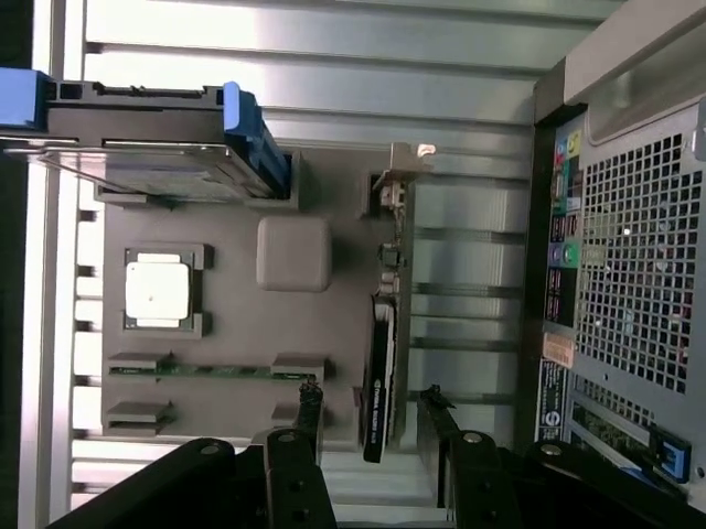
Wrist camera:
<question>How far back from the lens is pixel x=195, y=227? Give it in cm.</question>
<answer>~30.5 cm</answer>
<question>From the camera's point of view, how much farther is pixel x=180, y=244 than the gpu at x=377, y=381? Give it in cm.</question>
<answer>~6.1 cm</answer>
<question>Is pixel x=663, y=273 further away from the camera than pixel x=166, y=45? (yes/no)</question>
<answer>No</answer>
<question>Please report the distance between the lens and pixel x=557, y=118. Give it in cm.</question>
<answer>~28.0 cm</answer>
<question>Is the camera more than 70 cm away from pixel x=554, y=316? (yes/no)</question>
<answer>No</answer>
<question>Need depth of pixel x=281, y=66 from the camera. Give it in cm.</question>
<answer>~31.1 cm</answer>
